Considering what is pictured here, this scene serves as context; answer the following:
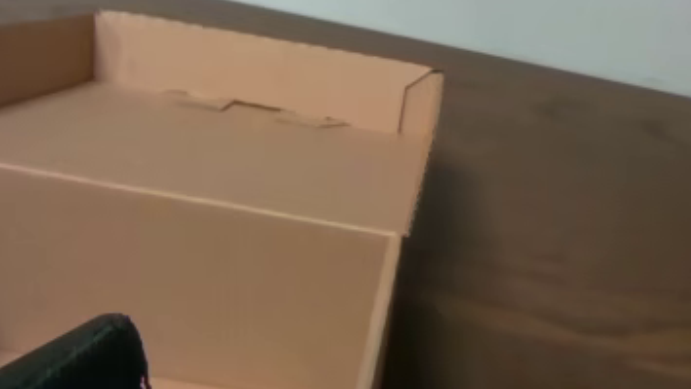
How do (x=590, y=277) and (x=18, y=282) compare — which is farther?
(x=590, y=277)

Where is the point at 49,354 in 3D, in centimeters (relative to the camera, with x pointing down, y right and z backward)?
(1.9, -3.6, -8.6)

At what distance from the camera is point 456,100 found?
1.697ft

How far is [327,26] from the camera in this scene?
622 mm

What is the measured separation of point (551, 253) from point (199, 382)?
0.206 m

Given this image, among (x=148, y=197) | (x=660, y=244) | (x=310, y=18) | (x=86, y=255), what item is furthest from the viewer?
(x=310, y=18)

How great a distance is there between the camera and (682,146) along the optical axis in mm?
481

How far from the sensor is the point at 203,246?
0.248 metres

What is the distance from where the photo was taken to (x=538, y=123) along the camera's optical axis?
1.630 ft

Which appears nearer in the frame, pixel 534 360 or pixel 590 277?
pixel 534 360

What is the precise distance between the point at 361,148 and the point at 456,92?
0.790ft

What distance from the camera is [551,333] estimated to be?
1.056 feet

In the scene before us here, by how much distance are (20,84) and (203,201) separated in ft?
0.445

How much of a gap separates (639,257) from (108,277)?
0.290 metres

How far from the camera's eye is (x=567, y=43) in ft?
1.871

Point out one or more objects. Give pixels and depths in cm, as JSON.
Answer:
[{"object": "container", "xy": [162, 234], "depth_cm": 25.0}]

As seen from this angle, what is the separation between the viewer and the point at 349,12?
0.625m

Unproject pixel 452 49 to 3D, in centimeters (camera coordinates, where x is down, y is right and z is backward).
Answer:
(-14.1, 10.4, -59.8)
